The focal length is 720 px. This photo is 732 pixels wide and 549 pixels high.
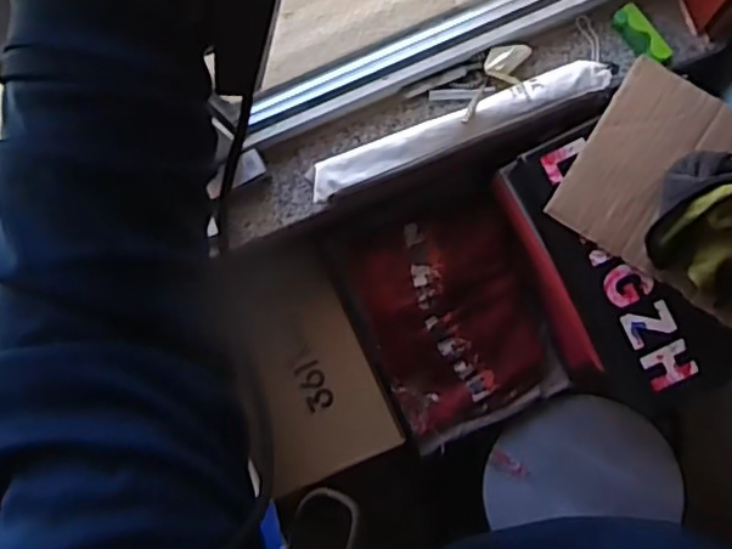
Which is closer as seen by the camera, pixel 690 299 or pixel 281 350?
pixel 690 299

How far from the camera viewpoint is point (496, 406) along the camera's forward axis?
1.005 m

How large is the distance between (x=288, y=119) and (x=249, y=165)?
7.0 centimetres

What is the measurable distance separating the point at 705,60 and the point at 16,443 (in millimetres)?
862

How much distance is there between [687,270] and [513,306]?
30.8 centimetres

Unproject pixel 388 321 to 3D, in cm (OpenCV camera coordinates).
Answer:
(3.0, 6.3, 97.0)

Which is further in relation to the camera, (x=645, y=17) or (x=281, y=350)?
(x=281, y=350)

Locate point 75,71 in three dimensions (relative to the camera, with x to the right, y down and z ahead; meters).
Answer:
(-0.109, -0.077, 0.270)

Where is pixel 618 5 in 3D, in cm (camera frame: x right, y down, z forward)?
(28.6, -30.6, 81.5)

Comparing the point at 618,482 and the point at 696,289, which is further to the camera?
the point at 618,482

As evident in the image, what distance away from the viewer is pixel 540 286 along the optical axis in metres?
0.991

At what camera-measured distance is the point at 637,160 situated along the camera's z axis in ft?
2.348

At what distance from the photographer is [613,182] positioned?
0.718 metres

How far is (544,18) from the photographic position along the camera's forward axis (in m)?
0.805

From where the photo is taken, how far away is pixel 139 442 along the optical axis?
0.252 metres

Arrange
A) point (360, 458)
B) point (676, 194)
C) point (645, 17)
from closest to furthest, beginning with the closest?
point (676, 194) < point (645, 17) < point (360, 458)

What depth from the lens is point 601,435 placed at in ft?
3.398

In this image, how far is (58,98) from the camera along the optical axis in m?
0.266

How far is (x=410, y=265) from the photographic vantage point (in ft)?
3.124

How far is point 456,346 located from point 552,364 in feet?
0.479

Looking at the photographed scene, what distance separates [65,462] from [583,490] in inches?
36.71

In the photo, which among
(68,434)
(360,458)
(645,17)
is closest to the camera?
(68,434)

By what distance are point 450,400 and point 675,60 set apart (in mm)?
512
